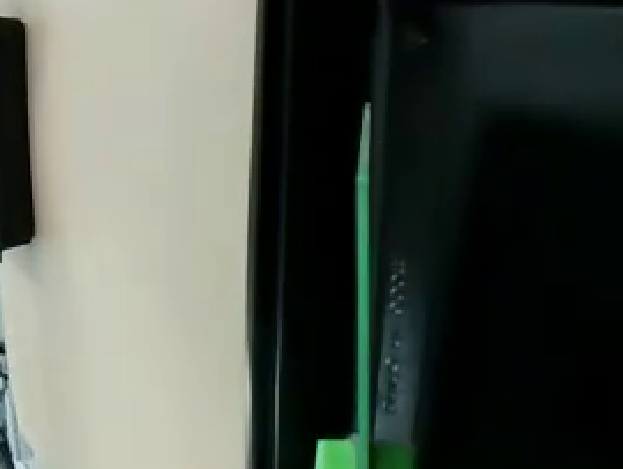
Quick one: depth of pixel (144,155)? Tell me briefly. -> The depth is 37.2 cm.
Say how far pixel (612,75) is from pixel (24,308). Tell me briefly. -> Around 61.0 cm.
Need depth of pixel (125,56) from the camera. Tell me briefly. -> The depth is 38.1 cm.
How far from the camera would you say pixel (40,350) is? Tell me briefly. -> It's about 63.1 cm away.
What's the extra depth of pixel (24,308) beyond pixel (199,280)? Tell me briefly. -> Looks like 34.0 cm.
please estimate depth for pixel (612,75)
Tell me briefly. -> Maybe 14.7 cm.
